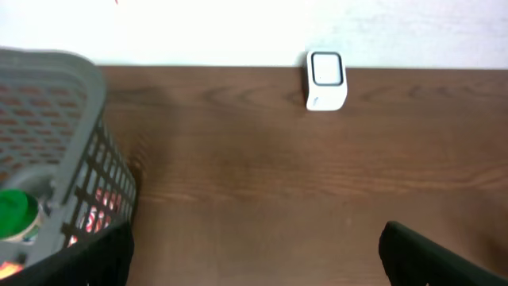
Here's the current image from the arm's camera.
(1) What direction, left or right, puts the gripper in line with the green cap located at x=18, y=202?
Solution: Left.
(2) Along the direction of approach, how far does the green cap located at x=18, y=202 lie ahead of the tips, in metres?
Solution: About 0.212 metres.
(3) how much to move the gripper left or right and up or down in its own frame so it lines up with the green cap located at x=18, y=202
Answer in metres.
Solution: 0.332 metres left and 0.160 metres down.
